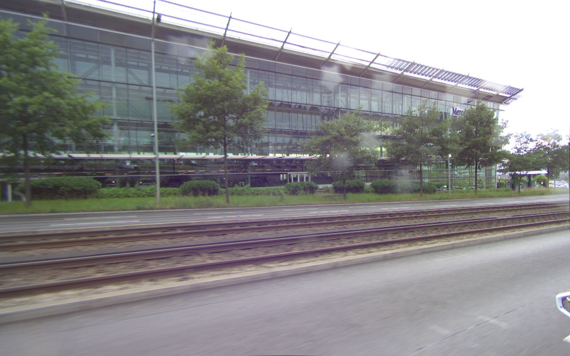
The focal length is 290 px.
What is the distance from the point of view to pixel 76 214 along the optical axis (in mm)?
15303

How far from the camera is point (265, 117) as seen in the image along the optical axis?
2308 centimetres

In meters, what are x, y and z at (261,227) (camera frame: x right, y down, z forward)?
(-0.83, 1.47, 9.37)

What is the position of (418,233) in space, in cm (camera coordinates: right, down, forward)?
(364, 143, 808)

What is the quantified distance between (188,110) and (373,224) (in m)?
14.4

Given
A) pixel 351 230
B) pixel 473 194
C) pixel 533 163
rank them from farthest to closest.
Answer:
pixel 533 163 → pixel 473 194 → pixel 351 230

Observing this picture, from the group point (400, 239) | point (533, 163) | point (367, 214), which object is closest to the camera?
point (400, 239)

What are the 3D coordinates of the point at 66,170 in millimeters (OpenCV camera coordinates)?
(-21805, -926, 28868)

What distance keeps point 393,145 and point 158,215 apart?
28.3 metres

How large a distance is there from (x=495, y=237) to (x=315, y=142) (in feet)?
67.1

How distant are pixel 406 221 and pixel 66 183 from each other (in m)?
24.4

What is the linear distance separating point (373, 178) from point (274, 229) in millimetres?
33373

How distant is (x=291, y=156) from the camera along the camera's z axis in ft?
135

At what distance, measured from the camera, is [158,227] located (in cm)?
937

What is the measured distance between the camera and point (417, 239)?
746cm

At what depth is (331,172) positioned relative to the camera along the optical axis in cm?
2862

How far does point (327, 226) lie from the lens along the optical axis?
9.77 metres

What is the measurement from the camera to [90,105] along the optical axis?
17982 millimetres

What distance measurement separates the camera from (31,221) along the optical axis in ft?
39.7

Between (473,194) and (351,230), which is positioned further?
(473,194)

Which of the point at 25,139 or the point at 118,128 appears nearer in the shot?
the point at 25,139

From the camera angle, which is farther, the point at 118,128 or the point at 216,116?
the point at 118,128

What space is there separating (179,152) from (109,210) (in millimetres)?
14644
